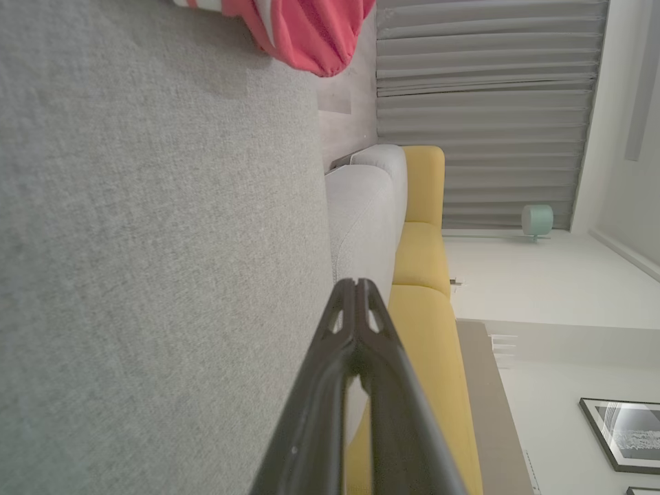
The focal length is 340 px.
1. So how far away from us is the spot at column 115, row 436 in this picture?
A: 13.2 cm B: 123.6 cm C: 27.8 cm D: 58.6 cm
A
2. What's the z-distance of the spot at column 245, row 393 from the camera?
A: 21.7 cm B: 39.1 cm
A
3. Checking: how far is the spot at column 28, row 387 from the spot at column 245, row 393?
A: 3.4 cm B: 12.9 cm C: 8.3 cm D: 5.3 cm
B
